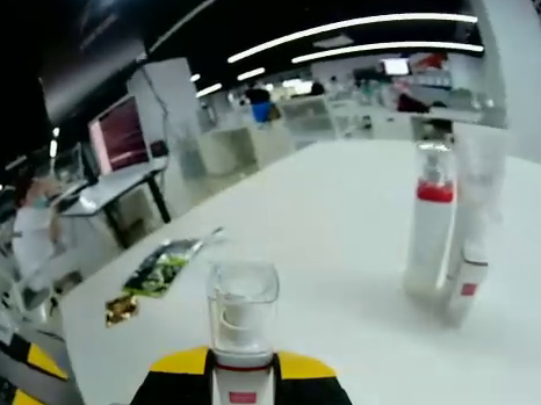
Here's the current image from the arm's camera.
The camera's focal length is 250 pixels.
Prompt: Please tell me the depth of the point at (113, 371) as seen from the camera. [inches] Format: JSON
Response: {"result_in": 7.7}

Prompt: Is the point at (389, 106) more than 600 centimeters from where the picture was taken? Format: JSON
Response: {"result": false}

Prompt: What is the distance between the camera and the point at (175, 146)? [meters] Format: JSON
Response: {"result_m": 4.013}

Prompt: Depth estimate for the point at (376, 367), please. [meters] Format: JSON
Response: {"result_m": 0.168}

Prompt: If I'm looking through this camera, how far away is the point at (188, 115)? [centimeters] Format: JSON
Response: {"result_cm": 407.0}

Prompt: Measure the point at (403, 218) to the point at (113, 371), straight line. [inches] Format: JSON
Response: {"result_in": 19.3}

